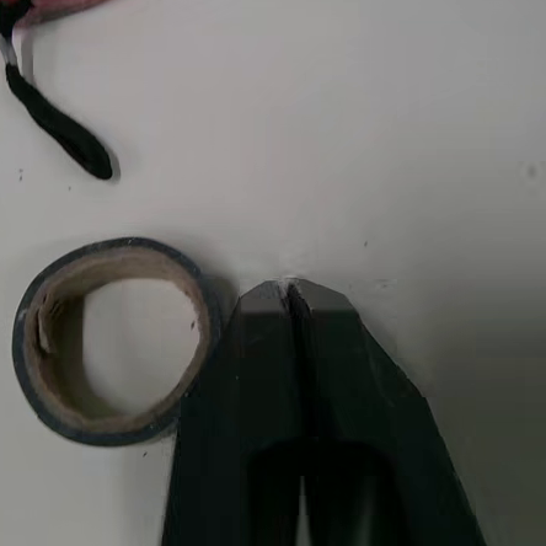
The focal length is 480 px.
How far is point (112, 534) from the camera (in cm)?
8.8
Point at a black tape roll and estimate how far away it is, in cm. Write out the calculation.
Location: (87, 268)
Endpoints: (60, 433), (160, 243)
Apparent size = √((160 − 60)² + (433 − 243)²) = 215 px
Physical size ≈ 4.2 cm
Distance from the camera = focal length × physical size ÷ apparent size = 480 × 4.2 ÷ 215 = 9.4 cm
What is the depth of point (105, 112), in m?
0.127
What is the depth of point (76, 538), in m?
0.089
